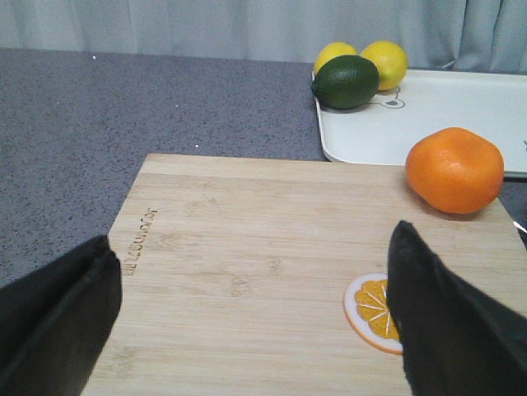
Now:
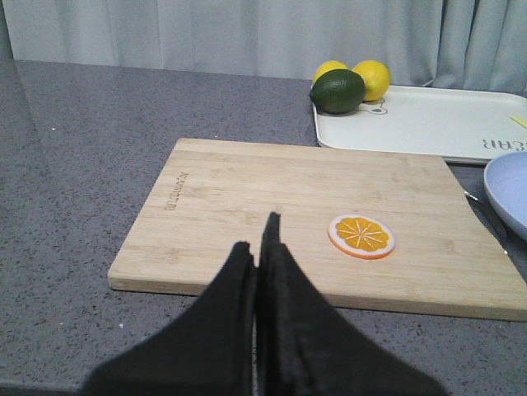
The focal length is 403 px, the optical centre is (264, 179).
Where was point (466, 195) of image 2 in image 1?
[518, 231]
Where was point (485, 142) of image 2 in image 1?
[525, 144]
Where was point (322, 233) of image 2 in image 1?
[336, 309]
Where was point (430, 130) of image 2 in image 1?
hidden
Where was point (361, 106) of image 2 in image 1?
[373, 98]
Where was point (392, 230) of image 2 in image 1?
hidden
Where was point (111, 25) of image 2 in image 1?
[70, 1]
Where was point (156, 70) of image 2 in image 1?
[129, 54]
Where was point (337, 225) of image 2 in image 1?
[356, 295]
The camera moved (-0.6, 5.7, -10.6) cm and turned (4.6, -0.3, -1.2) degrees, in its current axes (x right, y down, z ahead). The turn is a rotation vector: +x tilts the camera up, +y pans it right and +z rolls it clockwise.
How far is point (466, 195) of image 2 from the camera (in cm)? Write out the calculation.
Match in image 1: (518, 231)
Lens distortion: small
With the camera's turn undone = (518, 231) rotated by (-4.6, 0.3, 1.2) degrees = (523, 270)
Shift in y = 270 − 195 = 75 px
Pixels from centre = 270 − 179 = 91 px
Depth = (focal length × move down − pixels from centre × move ahead) ÷ shift = (403 × 5.7 − 91 × (-10.6)) ÷ 75 = (2297.1 − (-964.6)) ÷ 75 = 3261.7 ÷ 75 = 43.5 cm
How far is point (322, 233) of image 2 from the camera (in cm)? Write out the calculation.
Match in image 1: (336, 309)
Lens distortion: small
With the camera's turn undone = (336, 309) rotated by (-4.6, 0.3, 1.2) degrees = (337, 347)
Shift in y = 347 − 233 = 114 px
Pixels from centre = 347 − 179 = 168 px
Depth = (focal length × move down − pixels from centre × move ahead) ÷ shift = (403 × 5.7 − 168 × (-10.6)) ÷ 114 = (2297.1 − (-1780.8)) ÷ 114 = 4077.9 ÷ 114 = 35.8 cm
